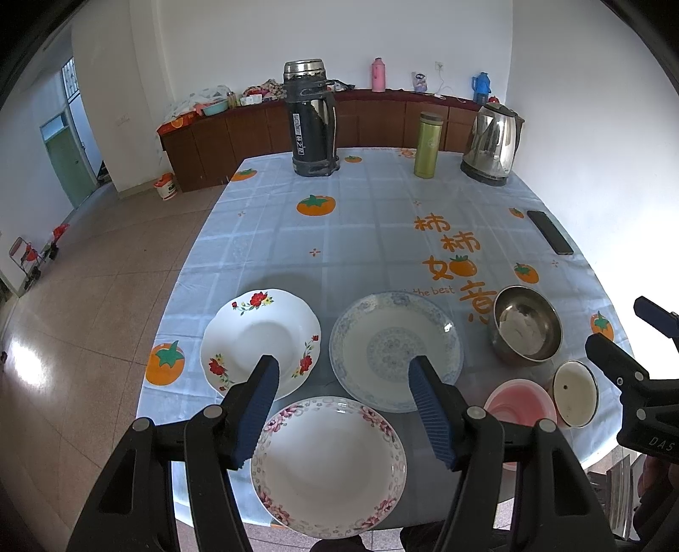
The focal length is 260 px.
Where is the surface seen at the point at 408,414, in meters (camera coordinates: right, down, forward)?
(0.083, 0.154, 0.296)

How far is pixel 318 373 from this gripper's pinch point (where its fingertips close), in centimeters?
22.1

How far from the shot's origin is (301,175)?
2.206ft

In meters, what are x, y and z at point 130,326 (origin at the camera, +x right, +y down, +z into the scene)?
(-1.455, 0.235, 1.350)

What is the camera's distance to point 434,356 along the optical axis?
0.337 m

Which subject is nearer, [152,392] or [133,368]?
[152,392]

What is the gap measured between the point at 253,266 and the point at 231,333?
0.486ft

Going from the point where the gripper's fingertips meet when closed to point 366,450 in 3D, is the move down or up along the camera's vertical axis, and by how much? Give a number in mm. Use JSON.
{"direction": "down", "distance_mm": 151}

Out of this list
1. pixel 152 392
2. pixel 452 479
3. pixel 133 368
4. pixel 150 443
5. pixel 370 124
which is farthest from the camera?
pixel 370 124

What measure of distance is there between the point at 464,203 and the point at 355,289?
0.389 meters

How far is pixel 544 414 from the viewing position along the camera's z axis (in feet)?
0.766

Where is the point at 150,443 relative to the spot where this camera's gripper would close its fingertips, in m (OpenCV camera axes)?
(-0.060, 0.012, -0.076)

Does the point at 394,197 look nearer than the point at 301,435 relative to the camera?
No

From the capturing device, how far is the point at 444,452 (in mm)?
71

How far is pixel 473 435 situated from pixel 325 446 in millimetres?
259

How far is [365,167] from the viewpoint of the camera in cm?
69.8

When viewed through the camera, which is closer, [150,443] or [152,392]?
[150,443]

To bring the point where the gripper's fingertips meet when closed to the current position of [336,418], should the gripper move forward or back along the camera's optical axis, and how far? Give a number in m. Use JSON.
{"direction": "forward", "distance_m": 0.160}

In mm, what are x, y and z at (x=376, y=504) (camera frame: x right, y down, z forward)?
(38, 235, 217)

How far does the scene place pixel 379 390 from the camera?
0.310 meters

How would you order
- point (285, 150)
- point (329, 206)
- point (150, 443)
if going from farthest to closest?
1. point (285, 150)
2. point (329, 206)
3. point (150, 443)

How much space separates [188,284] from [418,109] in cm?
228.1

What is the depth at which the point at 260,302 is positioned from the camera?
0.387 metres

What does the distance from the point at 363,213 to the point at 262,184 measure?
324 millimetres

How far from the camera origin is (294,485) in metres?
0.243

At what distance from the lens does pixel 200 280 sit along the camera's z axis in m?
0.453

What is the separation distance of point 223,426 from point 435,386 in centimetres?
8.0
